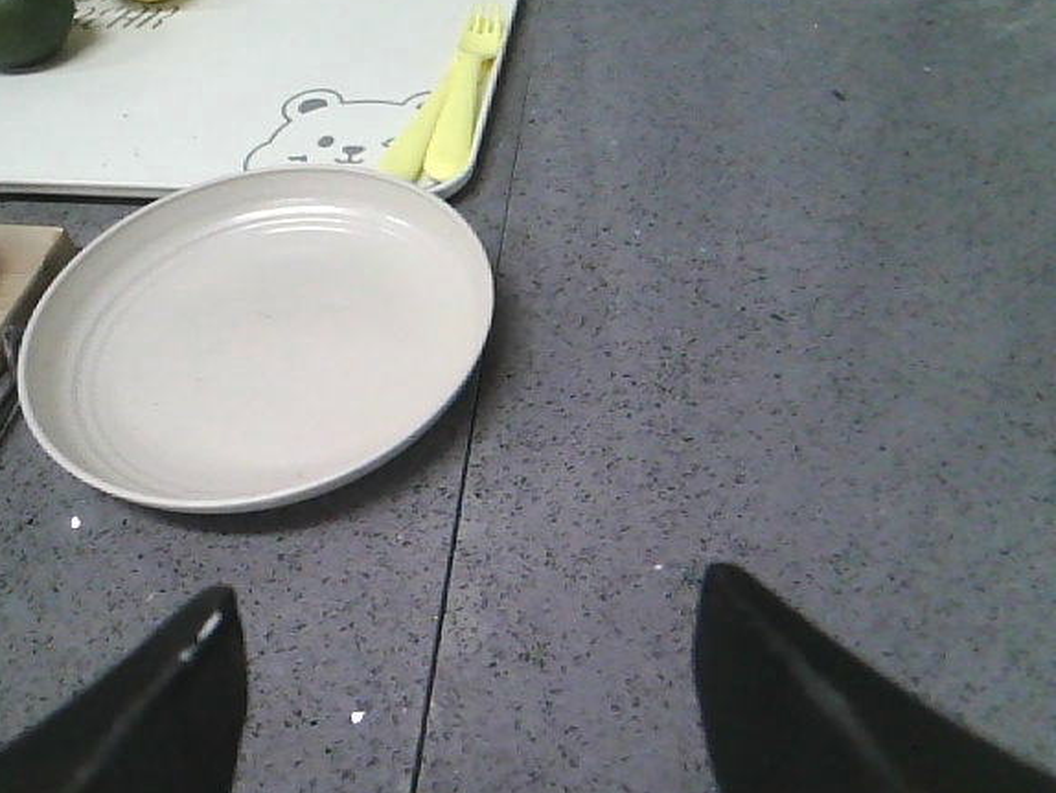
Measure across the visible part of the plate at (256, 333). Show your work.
True size ≈ 19.3 cm
Opposite edges: (21, 405), (493, 276)
Size in pixels = √((493 − 21)² + (405 − 276)²) = 489 px
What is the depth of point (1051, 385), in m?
0.350
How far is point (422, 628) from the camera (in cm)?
30.8
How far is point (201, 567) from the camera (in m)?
0.333
